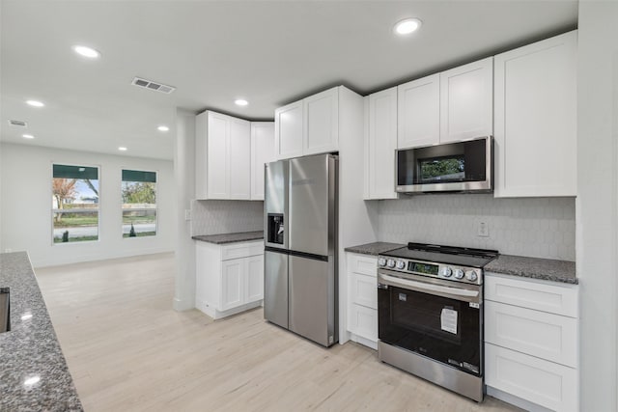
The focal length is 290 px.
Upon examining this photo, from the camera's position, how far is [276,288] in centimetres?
320

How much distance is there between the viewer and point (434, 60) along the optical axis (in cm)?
242

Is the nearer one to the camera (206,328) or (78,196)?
(206,328)

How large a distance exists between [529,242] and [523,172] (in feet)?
2.03

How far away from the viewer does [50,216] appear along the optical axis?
6.16m

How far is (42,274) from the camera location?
17.9 ft

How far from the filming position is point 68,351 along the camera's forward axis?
2.70 meters

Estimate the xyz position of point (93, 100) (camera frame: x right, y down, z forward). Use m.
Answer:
(-2.51, -1.22, 3.37)

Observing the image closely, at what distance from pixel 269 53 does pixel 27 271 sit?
7.46ft

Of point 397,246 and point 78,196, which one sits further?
point 78,196

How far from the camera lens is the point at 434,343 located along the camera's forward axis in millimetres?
2160

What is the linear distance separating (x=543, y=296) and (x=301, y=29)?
7.69ft

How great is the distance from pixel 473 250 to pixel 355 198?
115 centimetres

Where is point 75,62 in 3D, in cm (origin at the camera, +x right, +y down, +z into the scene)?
(-197, -122, 244)

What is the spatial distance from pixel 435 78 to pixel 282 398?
2826 mm

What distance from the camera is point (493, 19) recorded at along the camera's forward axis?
1.89 meters

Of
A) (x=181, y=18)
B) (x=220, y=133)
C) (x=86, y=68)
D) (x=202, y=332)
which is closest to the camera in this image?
(x=181, y=18)

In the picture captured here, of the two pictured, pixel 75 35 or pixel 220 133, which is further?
pixel 220 133

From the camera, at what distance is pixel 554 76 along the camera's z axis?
198 centimetres

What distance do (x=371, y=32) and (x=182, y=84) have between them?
6.33ft

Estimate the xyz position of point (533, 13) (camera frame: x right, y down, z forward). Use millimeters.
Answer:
(1427, -1221, 1838)

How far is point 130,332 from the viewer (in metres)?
3.10

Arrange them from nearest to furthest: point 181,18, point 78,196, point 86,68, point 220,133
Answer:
point 181,18 < point 86,68 < point 220,133 < point 78,196
